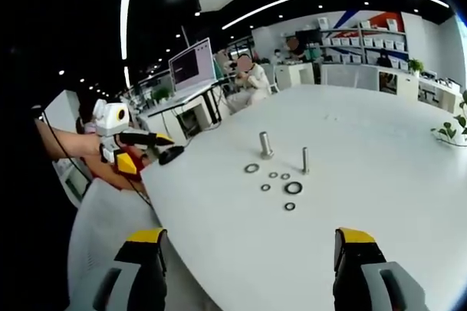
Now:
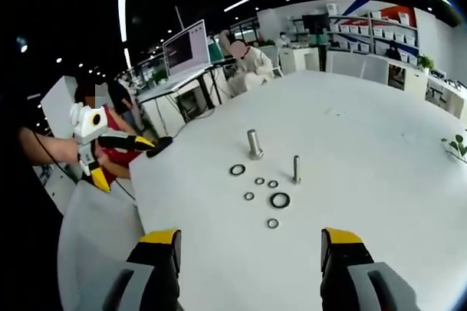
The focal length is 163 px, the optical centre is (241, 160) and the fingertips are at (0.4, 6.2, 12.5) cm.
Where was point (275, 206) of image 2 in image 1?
[290, 193]
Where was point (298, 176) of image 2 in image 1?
[307, 167]
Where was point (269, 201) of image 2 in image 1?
[284, 189]
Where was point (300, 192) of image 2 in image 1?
[311, 180]
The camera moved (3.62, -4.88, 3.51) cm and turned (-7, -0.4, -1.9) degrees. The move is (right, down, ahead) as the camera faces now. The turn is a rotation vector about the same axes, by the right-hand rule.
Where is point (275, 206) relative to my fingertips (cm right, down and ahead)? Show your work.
In image 1: (290, 193)
Lens distortion: small
Without the rotation = (290, 193) rotated by (7, 0.4, 1.9) degrees = (290, 174)
Shift in y = 174 - 206 = -32 px
Pixels from centre = 174 - 160 = 14 px
Depth = (focal length × move down - pixels from centre × move ahead) / shift = (163 × (-4.88) - 14 × 3.51) / (-32) = (-795.44 - 49.14) / (-32) = -844.58 / (-32) = 26.4 cm
Right of the camera ≈ 5.7 cm
Down from the camera ≈ 7.8 cm
Offset = (right, down, depth) - fingertips = (5.7, 7.8, 26.4) - (0.4, 6.2, 12.5) = (5.3, 1.6, 13.9) cm
Would the fingertips close on that exact spot? no
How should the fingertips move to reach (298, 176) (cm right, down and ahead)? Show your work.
In image 1: (307, 167)
Lens distortion: small
Without the rotation = (307, 167) rotated by (7, 0.4, 1.9) degrees = (308, 149)
Shift in y = 149 - 176 = -27 px
Pixels from centre = 149 - 160 = -11 px
Depth = (focal length × move down - pixels from centre × move ahead) / shift = (163 × (-4.88) - (-11) × 3.51) / (-27) = (-795.44 - (-38.61)) / (-27) = -756.83 / (-27) = 28.0 cm
Right of the camera ≈ 10.2 cm
Down from the camera ≈ 2.9 cm
Offset = (right, down, depth) - fingertips = (10.2, 2.9, 28.0) - (0.4, 6.2, 12.5) = (9.8, -3.3, 15.5) cm
Would the fingertips close on that exact spot? no
